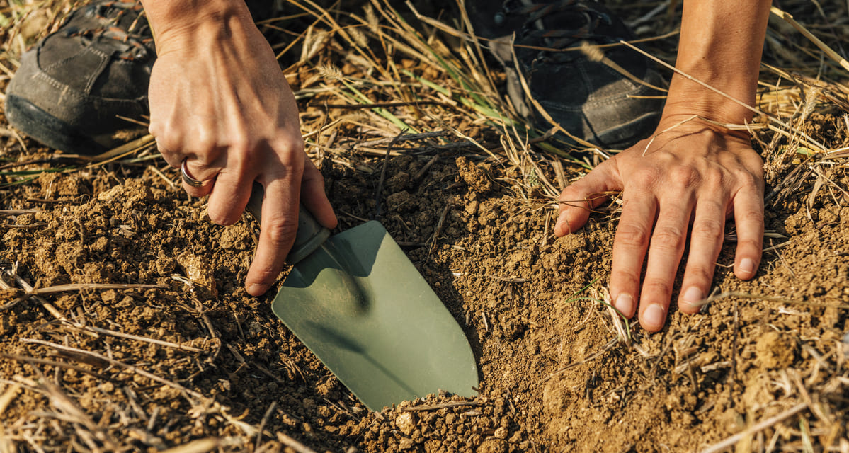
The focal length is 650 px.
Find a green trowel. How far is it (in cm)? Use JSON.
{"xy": [370, 315], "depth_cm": 47.1}
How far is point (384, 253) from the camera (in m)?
0.473
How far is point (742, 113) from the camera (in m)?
0.463
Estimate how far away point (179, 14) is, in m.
0.397
